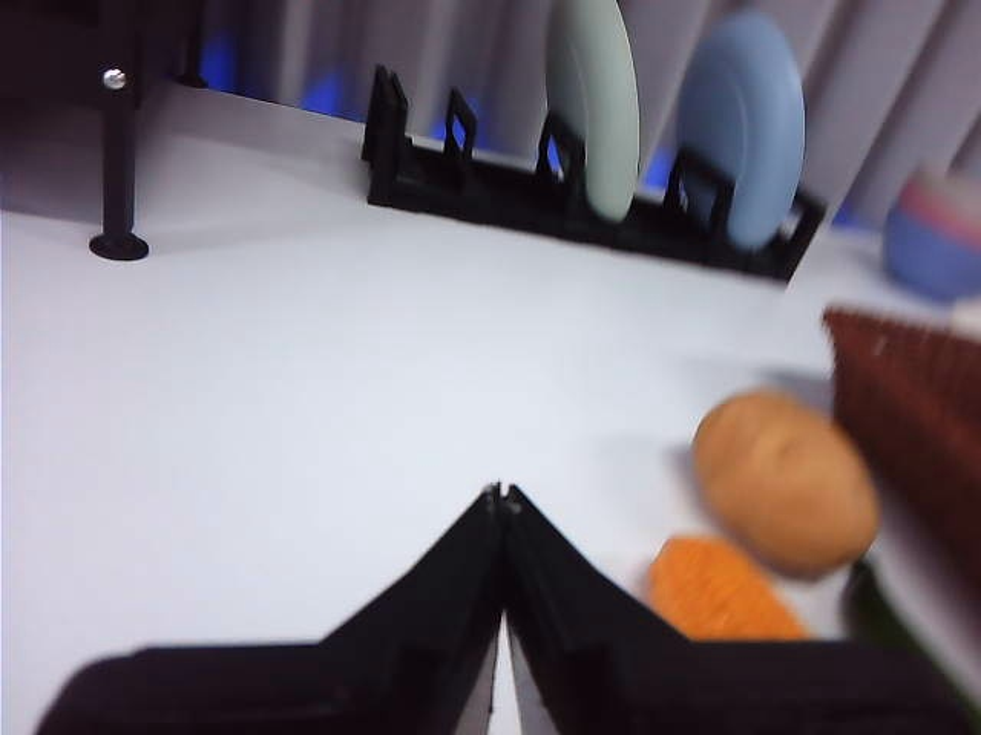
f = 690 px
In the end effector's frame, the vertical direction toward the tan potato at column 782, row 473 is down.
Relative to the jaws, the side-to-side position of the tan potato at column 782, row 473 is 5 inches right.
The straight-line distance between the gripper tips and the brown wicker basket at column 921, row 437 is 13 inches.
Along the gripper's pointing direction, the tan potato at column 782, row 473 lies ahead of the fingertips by 6 inches.
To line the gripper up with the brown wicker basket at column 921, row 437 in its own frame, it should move 9 inches right and 4 inches down.
